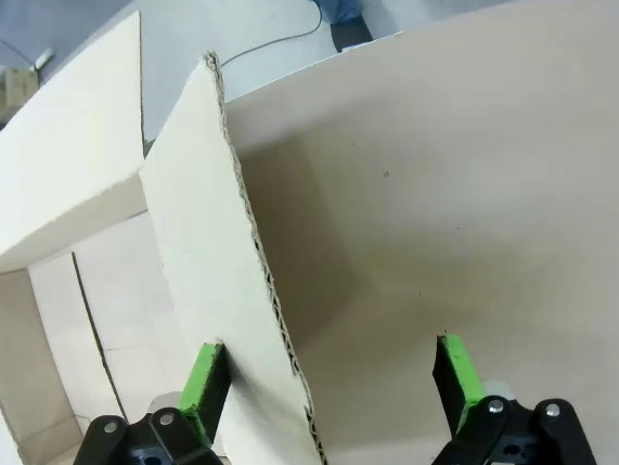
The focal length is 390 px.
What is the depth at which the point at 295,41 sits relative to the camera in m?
1.216

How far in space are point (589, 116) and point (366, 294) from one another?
0.674 feet

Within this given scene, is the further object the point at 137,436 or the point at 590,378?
the point at 590,378

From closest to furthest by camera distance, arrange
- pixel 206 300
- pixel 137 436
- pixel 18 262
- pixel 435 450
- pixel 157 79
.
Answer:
pixel 137 436
pixel 206 300
pixel 435 450
pixel 18 262
pixel 157 79

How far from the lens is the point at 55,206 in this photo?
250 millimetres

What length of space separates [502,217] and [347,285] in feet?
0.392

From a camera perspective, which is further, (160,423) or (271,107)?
(271,107)

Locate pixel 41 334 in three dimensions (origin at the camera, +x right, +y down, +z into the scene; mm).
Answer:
(-349, 131, 415)

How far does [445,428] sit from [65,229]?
0.354 meters

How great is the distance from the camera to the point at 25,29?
181.2cm

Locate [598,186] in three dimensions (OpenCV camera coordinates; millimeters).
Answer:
(196, -32, 214)

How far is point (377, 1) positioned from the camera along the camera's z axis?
3.488 ft

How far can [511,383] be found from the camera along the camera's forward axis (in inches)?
9.59

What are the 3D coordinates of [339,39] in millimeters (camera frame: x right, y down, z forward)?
(90, -582, 1083)

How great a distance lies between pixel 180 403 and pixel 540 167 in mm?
248

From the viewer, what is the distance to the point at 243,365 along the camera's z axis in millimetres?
132

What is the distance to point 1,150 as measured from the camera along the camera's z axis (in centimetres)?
30.1

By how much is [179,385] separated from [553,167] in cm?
36.4

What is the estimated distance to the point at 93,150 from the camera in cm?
23.5

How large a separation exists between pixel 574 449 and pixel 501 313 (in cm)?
18.7

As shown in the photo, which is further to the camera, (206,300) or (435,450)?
(435,450)

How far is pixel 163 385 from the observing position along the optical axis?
0.350 meters

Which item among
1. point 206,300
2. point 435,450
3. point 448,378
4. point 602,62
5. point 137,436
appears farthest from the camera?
point 435,450
